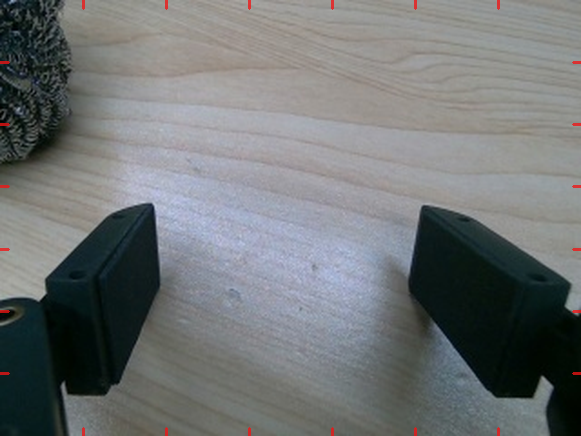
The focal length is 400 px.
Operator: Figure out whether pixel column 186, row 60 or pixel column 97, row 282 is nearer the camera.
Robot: pixel column 97, row 282
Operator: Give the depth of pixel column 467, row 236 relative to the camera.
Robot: 78 millimeters
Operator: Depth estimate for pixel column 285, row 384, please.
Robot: 95 millimeters
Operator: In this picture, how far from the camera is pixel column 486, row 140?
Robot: 136 millimeters
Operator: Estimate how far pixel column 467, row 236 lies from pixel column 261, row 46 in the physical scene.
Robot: 108 millimeters
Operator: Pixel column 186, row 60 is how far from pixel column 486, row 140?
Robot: 108 millimeters
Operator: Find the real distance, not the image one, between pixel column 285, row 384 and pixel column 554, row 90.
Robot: 139 millimeters
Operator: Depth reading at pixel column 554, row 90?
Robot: 150 millimeters
